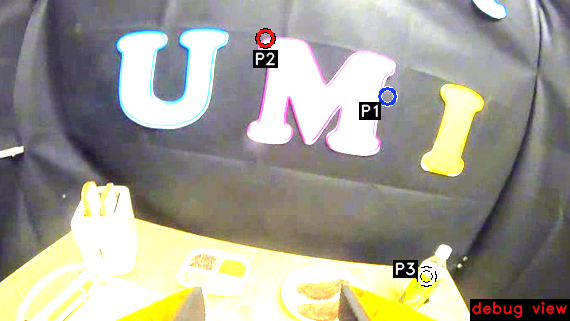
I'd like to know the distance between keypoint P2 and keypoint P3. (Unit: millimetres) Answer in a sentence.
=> The estimated distance from keypoint P3 to keypoint P2 is 744 mm.
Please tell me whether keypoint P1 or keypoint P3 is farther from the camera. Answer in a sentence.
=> As for keypoint P1 and keypoint P3, the farther away is keypoint P1.
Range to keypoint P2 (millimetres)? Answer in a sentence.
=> Keypoint P2 appears at a camera distance of 647 mm.
